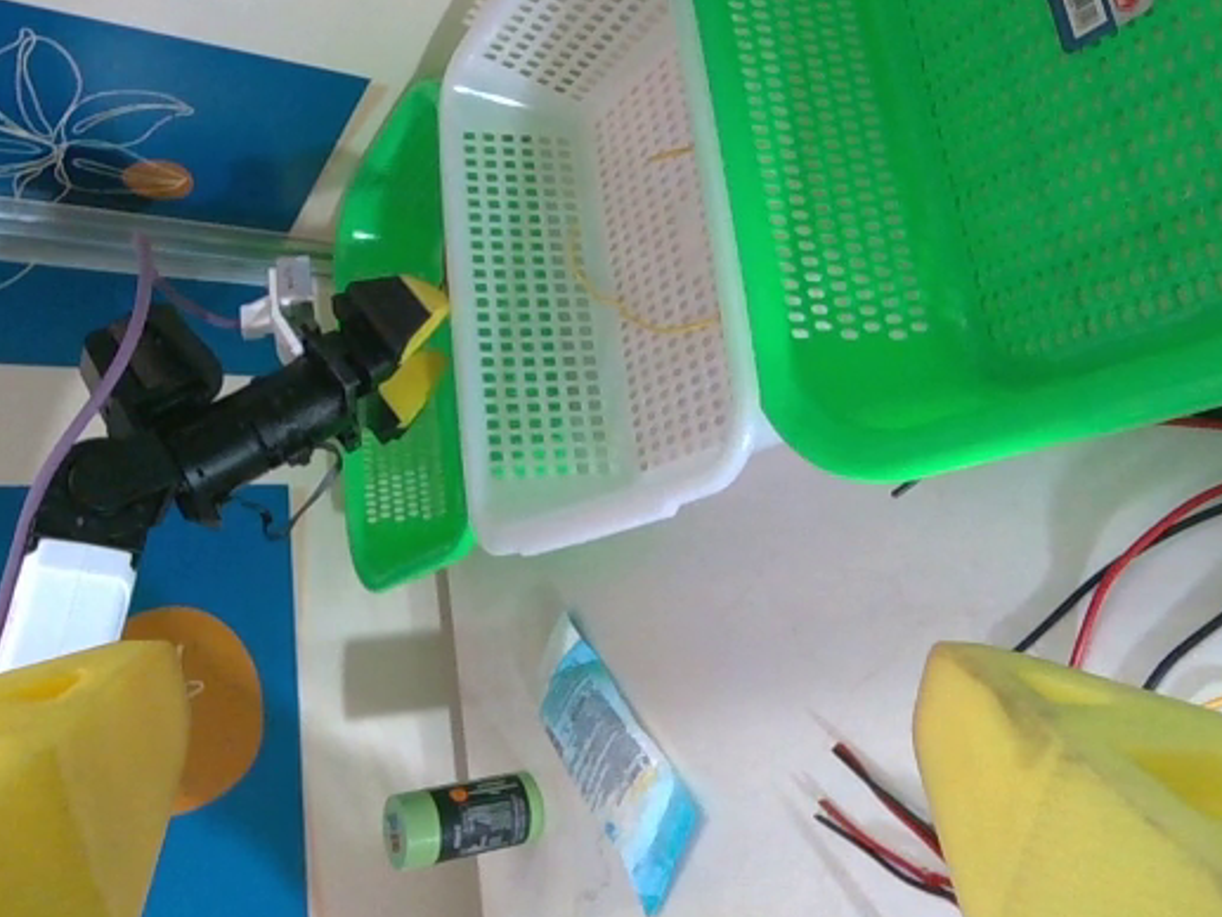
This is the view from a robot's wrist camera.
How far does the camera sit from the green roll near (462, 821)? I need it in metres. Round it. 0.65 metres
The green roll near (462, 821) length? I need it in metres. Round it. 0.11 metres
